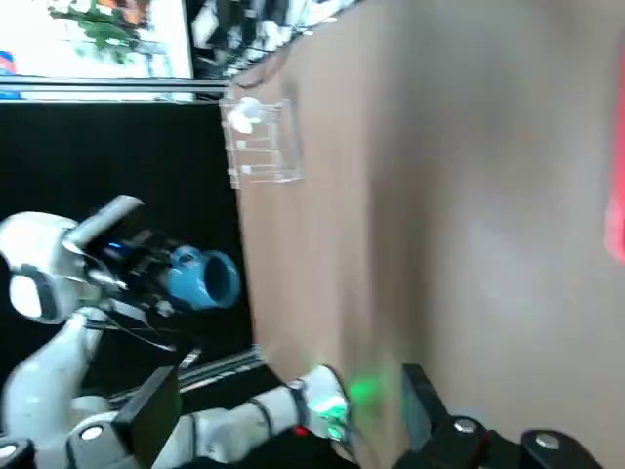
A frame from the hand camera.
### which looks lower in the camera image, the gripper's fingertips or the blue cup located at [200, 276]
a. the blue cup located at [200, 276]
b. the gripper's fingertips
b.

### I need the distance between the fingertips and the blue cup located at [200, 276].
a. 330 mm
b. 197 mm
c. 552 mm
a.

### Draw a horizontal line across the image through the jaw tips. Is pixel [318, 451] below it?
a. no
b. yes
b.

